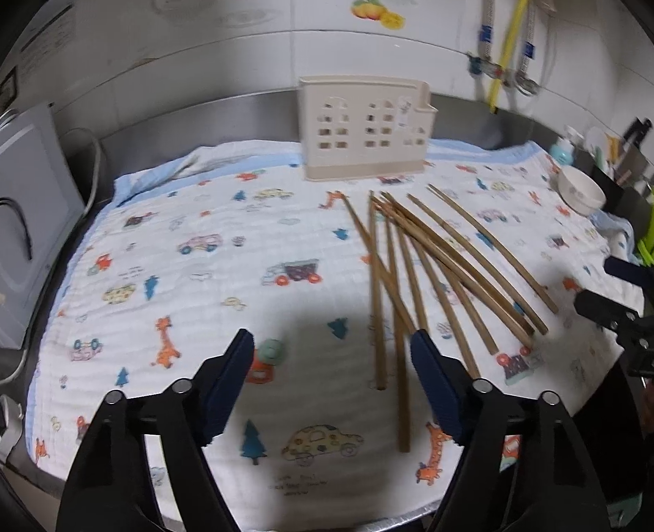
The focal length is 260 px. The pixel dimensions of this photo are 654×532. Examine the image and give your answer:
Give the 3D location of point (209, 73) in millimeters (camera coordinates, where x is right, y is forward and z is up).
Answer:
(-194, 308, 313)

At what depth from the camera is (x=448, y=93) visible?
0.420 metres

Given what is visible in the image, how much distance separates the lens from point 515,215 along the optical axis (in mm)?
312

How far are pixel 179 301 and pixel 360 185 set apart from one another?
26.4cm

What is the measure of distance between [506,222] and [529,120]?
46.8 centimetres

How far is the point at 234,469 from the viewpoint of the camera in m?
0.121

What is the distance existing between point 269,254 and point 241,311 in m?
0.068

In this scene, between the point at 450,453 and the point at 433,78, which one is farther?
the point at 433,78

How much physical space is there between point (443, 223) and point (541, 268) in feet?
0.467

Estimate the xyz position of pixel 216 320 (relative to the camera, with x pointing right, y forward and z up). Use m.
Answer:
(-0.092, 0.199, -0.045)

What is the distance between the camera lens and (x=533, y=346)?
175 millimetres

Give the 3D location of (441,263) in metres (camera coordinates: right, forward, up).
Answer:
(0.113, 0.242, 0.002)

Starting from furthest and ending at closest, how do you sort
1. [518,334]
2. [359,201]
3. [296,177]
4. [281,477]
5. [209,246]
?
[296,177] > [359,201] > [209,246] > [518,334] > [281,477]

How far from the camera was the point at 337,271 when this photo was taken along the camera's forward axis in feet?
0.778

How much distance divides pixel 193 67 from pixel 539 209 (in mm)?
626

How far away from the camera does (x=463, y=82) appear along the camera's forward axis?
1.309 ft

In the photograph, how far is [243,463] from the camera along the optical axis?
12.5 cm

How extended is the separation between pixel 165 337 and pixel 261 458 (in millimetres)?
125

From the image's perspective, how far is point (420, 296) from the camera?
0.215 meters

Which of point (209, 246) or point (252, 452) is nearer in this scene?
point (252, 452)

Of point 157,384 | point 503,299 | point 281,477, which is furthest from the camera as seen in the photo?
point 503,299

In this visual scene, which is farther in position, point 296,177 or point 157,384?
point 296,177

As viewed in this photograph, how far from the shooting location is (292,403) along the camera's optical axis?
0.158m
